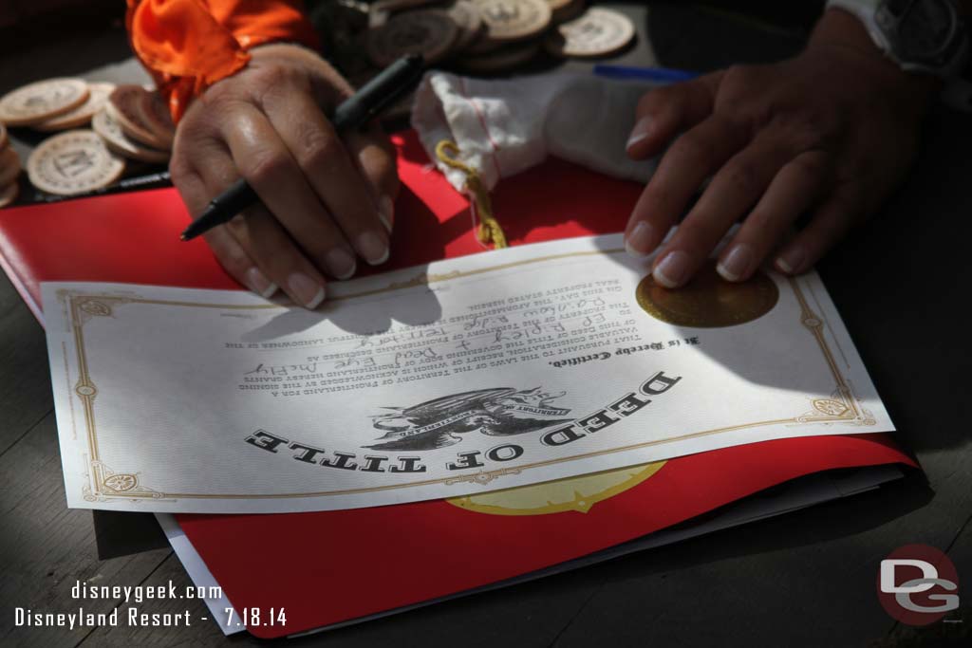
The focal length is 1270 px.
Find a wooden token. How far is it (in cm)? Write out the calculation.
Pixel: (73, 163)
Opposite edges: (28, 166), (123, 161)
Span in pixels = sqrt((123 - 28)^2 + (166 - 161)^2) = 95 px
Physical span: about 3.8 cm
Depth = focal length * physical span / span in pixels = 1270 * 3.8 / 95 = 50.8 cm
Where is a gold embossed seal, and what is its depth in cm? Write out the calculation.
Pixel: (709, 299)
Opposite edges: (638, 302), (778, 297)
Span in pixels = sqrt((778 - 638)^2 + (302 - 297)^2) = 140 px
Physical span: about 4.9 cm
Depth = focal length * physical span / span in pixels = 1270 * 4.9 / 140 = 44.5 cm
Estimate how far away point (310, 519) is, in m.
0.379
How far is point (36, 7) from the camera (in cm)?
57.5
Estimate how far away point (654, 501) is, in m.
0.381
